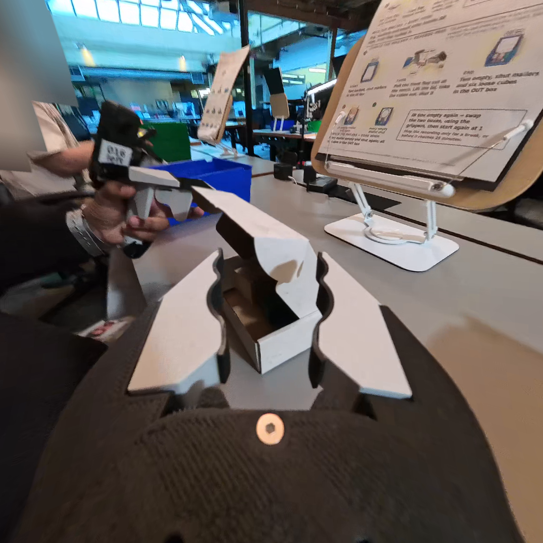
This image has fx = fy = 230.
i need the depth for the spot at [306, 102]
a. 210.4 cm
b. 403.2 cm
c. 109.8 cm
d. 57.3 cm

a

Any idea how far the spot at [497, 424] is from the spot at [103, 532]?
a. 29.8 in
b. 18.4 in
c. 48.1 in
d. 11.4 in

d

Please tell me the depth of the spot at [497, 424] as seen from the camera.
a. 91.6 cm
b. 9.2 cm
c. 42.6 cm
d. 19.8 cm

d

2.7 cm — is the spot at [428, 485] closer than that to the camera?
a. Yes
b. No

b

